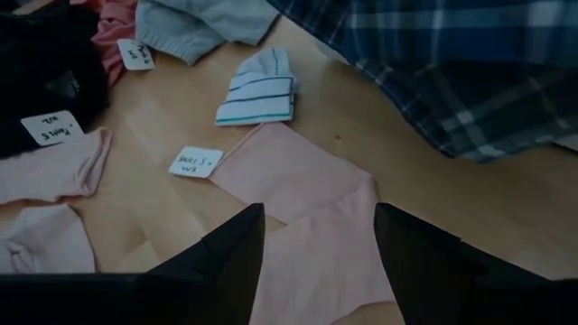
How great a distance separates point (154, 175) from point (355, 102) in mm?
214

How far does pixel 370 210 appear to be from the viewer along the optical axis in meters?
0.230

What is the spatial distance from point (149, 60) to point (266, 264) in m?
0.318

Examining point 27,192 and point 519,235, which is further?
point 27,192

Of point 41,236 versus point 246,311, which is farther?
point 41,236

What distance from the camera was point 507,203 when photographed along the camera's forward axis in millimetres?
219

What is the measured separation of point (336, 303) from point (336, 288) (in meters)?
0.010

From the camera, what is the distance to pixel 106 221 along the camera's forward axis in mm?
273

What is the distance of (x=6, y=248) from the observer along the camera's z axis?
9.78 inches

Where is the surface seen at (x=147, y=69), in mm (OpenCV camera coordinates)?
(-189, -125, 385)

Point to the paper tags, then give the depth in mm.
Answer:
(195,162), 288 mm

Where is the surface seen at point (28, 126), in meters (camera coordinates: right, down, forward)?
(-0.300, -0.042, 0.332)

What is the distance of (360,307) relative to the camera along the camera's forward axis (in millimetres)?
199

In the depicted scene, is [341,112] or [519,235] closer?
[519,235]

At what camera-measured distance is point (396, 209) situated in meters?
0.095

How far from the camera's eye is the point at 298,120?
0.971 feet

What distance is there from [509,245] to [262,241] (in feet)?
0.643

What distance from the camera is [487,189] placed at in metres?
0.227
